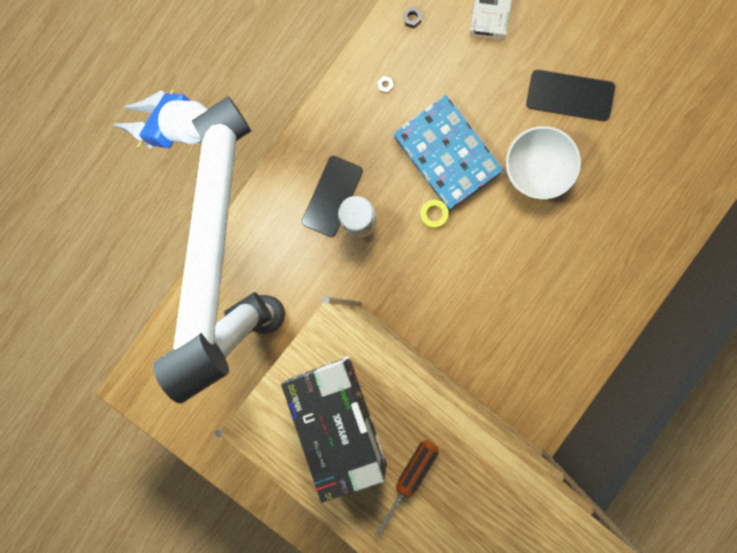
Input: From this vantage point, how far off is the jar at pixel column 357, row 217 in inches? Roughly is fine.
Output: approx. 45 inches
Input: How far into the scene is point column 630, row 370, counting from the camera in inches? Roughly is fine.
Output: approx. 44 inches
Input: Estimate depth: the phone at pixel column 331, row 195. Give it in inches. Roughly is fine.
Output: approx. 49 inches
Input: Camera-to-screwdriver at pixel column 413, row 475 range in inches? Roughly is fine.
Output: approx. 27 inches
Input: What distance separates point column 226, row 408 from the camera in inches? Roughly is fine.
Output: approx. 49 inches
